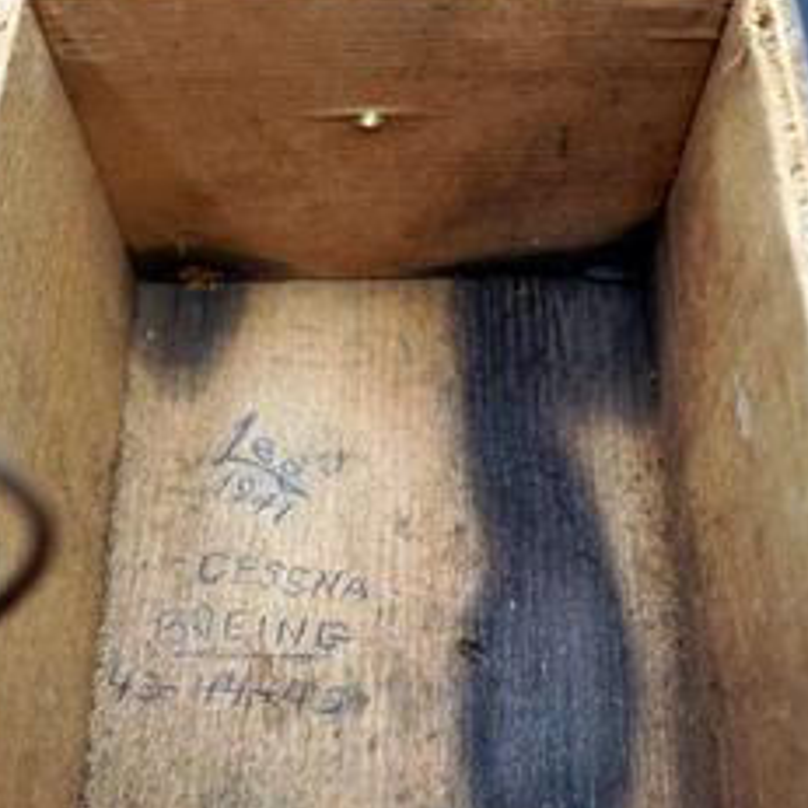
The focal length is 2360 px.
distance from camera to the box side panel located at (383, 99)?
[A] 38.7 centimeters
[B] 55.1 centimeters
B
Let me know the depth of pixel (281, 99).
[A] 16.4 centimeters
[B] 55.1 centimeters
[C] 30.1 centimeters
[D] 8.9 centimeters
B
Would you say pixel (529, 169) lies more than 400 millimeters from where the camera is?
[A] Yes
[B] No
A
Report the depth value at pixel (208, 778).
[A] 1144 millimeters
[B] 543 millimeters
B
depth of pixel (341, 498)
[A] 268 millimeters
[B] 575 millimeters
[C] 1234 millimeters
B
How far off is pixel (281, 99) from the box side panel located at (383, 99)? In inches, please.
0.9 inches
